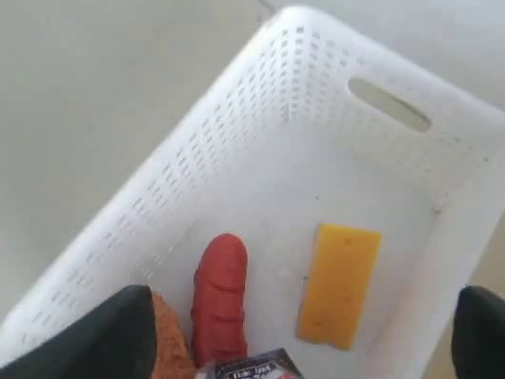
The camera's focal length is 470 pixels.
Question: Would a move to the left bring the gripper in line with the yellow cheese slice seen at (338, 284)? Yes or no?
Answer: no

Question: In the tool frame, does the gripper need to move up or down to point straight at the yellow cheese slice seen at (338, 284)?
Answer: Down.

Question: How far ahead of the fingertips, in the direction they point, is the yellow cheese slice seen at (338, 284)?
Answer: Approx. 116 millimetres.

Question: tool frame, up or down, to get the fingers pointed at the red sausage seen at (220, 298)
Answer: Down.

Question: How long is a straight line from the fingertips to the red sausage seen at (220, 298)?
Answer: Roughly 136 millimetres.

